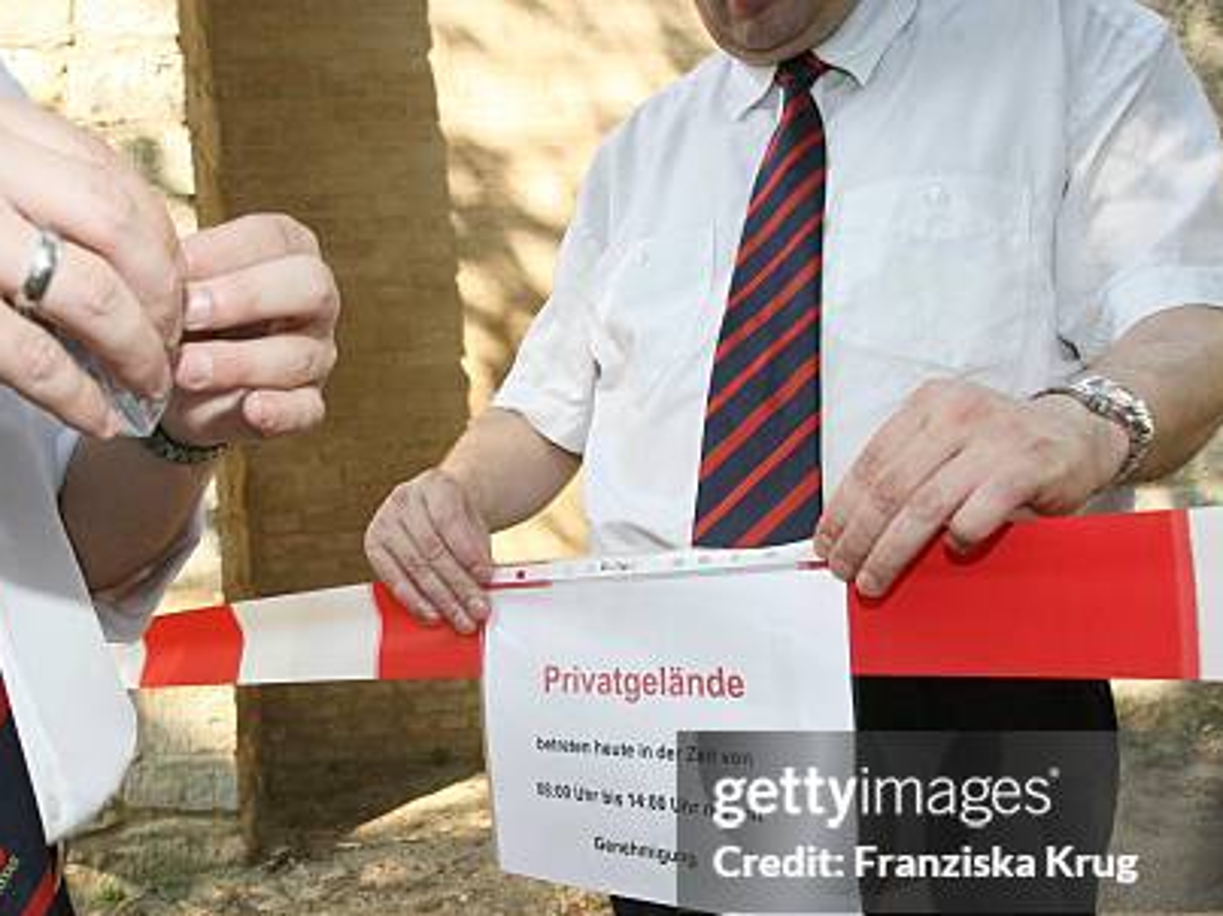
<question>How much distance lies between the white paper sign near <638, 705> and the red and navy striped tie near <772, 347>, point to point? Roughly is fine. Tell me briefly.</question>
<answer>Straight line: 0.26 m.</answer>
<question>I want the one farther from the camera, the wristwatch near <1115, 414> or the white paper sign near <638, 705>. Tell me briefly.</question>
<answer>That's the white paper sign.</answer>
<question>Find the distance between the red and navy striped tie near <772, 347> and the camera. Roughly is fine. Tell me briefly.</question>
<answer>About 1.12 m from the camera.</answer>
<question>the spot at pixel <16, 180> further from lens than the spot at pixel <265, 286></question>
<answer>No</answer>
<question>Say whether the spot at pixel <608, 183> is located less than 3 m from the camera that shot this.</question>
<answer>Yes</answer>
